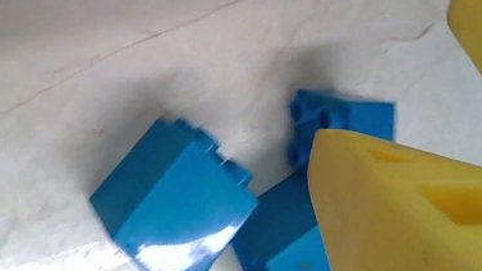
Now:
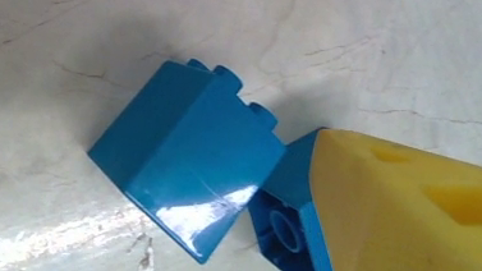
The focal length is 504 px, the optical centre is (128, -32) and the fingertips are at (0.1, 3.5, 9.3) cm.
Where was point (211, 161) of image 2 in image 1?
[191, 211]
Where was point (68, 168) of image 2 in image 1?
[72, 213]
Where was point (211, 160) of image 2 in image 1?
[191, 210]
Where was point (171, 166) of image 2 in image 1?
[155, 216]
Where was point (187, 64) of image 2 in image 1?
[173, 124]
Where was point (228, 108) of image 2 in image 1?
[207, 163]
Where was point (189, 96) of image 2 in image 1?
[174, 152]
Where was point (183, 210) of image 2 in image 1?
[165, 255]
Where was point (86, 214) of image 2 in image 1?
[87, 254]
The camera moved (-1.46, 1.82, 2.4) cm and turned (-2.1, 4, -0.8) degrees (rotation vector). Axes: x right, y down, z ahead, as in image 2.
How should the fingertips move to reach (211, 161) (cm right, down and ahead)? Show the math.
Match in image 1: (191, 211)
Lens distortion: small
Without the rotation = (191, 211) rotated by (2.1, -4, 0.8) degrees = (152, 188)
Shift in x = 152 - 211 = -59 px
Pixels from centre = 152 - 128 = 24 px
Depth = (focal length · move right - pixels from centre · move ahead) / shift = (504 · (-1.46) - 24 · 2.4) / (-59) = (-735.84 - 57.6) / (-59) = -793.44 / (-59) = 13.4 cm
Right of the camera = (x - centre x) · depth / focal length = (211 - 128) · 13.4 / 504 = 2.2 cm
Down from the camera = (y - centre y) · depth / focal length = (161 - (-32)) · 13.4 / 504 = 5.1 cm
From the fingertips = (right, down, depth) - fingertips = (2.2, 5.1, 13.4) - (0.1, 3.5, 9.3) = (2.1, 1.6, 4.1) cm
If I closed now, would that point be between the fingertips? no
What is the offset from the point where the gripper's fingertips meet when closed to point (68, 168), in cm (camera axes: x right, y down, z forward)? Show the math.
Match in image 1: (72, 213)
Lens distortion: small
Without the rotation = (72, 213) rotated by (2.1, -4, 0.8) degrees = (34, 192)
Shift in x = 34 - 68 = -34 px
Pixels from centre = 34 - 128 = -94 px
Depth = (focal length · move right - pixels from centre · move ahead) / shift = (504 · (-1.46) - (-94) · 2.4) / (-34) = (-735.84 - (-225.6)) / (-34) = -510.24 / (-34) = 15.0 cm
Right of the camera = (x - centre x) · depth / focal length = (68 - 128) · 15.0 / 504 = -1.8 cm
Down from the camera = (y - centre y) · depth / focal length = (168 - (-32)) · 15.0 / 504 = 6.0 cm
From the fingertips = (right, down, depth) - fingertips = (-1.8, 6.0, 15.0) - (0.1, 3.5, 9.3) = (-1.9, 2.5, 5.7) cm
If I closed now, would that point be between the fingertips? no
